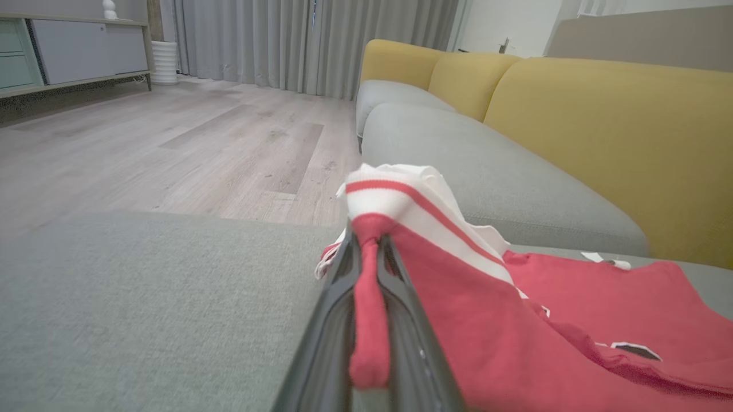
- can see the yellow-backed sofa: Yes
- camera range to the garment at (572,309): 24.3 centimetres
